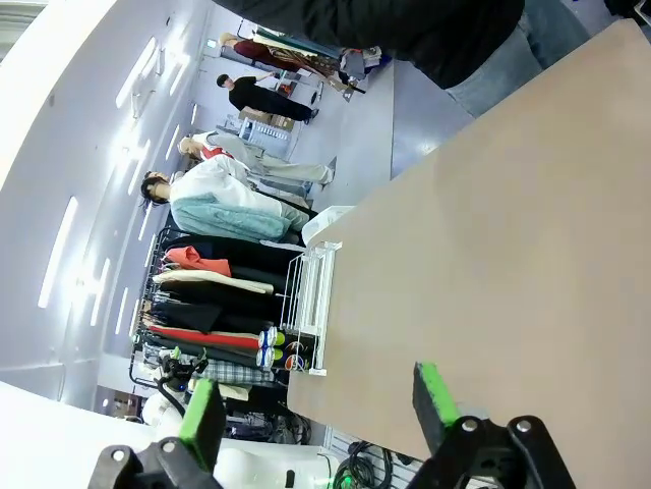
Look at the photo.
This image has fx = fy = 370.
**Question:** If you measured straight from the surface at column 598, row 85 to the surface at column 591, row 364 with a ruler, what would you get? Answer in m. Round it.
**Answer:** 0.37

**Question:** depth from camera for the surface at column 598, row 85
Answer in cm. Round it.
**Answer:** 38

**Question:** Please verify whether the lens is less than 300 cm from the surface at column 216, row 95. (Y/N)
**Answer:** N

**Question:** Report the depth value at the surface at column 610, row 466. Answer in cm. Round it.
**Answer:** 26

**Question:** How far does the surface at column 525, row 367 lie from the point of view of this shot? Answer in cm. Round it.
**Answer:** 42

